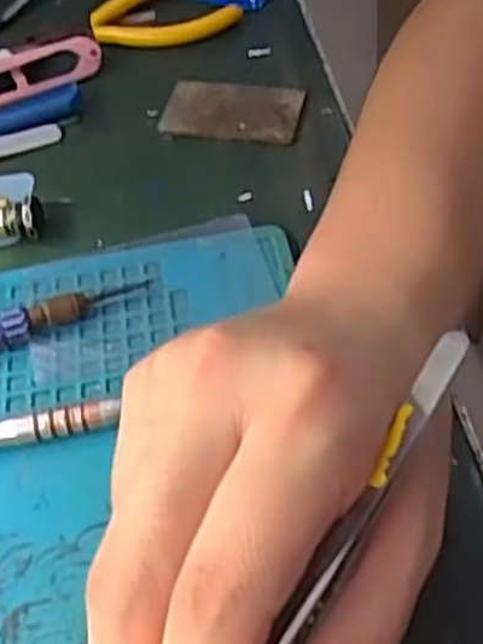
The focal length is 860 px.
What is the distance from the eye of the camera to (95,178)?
0.35 m

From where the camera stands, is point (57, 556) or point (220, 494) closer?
point (220, 494)

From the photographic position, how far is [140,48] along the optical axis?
0.41 m

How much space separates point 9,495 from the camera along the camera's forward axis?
0.26 meters

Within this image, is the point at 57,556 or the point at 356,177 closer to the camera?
the point at 57,556

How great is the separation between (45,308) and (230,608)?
158 millimetres

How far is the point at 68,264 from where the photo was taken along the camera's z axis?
0.32 m

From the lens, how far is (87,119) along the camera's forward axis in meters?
0.38

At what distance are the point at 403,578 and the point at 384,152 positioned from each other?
158mm

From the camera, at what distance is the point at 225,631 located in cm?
16.3

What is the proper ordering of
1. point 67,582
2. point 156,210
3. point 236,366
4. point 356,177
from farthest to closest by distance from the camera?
point 156,210 > point 356,177 > point 67,582 > point 236,366

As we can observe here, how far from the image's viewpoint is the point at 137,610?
173 millimetres

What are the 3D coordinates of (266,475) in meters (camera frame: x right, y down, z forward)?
(0.005, 0.030, 0.172)

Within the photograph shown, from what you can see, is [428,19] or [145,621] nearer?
[145,621]

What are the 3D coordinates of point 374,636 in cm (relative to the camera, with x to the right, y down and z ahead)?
(2.8, 6.4, 18.5)

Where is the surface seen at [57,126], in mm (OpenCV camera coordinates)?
(-80, -85, 371)

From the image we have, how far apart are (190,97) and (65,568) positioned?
208 millimetres

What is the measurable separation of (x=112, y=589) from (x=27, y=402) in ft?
0.41

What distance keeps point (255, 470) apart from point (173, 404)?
0.085 ft

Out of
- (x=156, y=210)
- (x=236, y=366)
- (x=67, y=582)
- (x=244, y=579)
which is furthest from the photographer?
(x=156, y=210)

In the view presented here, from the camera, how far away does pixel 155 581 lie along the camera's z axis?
0.17m

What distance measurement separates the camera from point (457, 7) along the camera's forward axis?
0.34 meters
